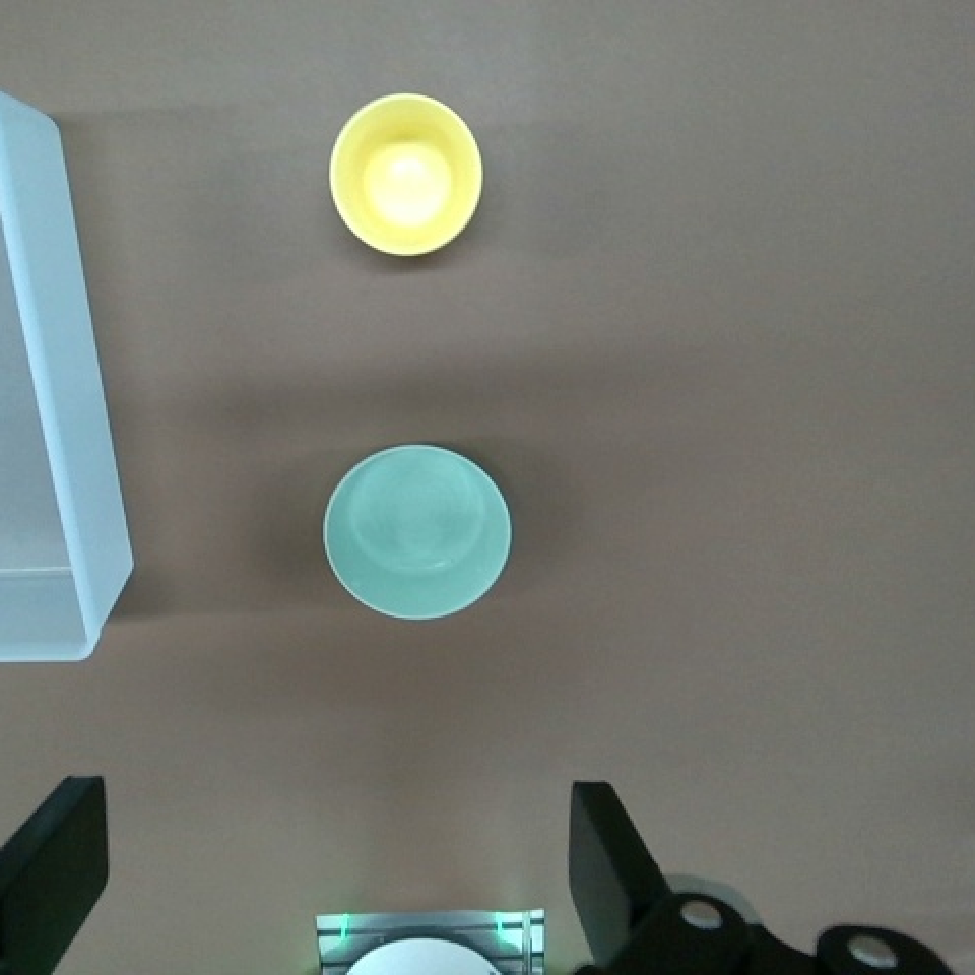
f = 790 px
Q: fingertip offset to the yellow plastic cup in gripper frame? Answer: Head 19 mm to the right, 228 mm up and 327 mm forward.
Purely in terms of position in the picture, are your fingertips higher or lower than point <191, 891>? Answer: In the picture, the fingertips appear higher than point <191, 891>.
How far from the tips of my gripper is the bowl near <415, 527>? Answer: Around 391 mm to the bowl near <415, 527>.
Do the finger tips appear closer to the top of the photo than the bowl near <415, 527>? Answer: No.
